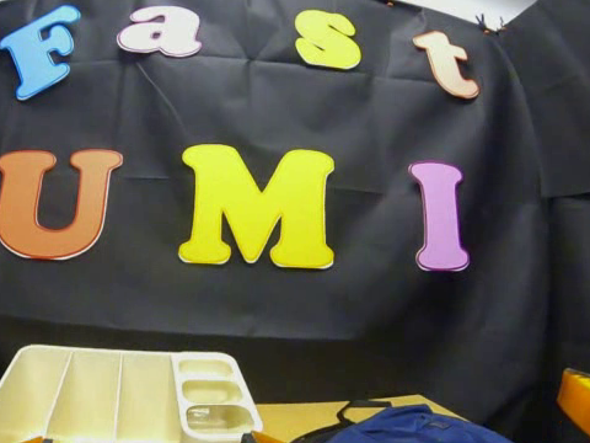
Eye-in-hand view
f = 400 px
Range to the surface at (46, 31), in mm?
About 820 millimeters.

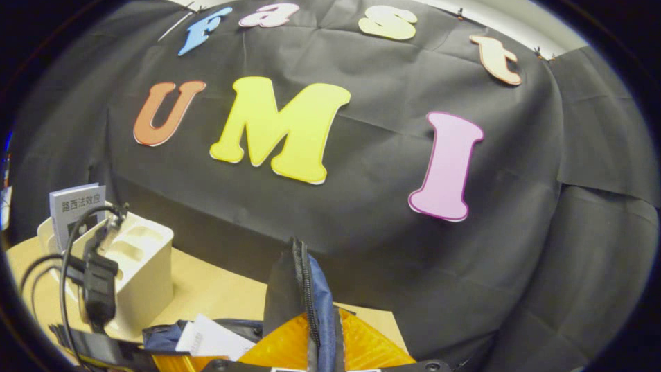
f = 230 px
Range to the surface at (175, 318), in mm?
About 320 millimeters.

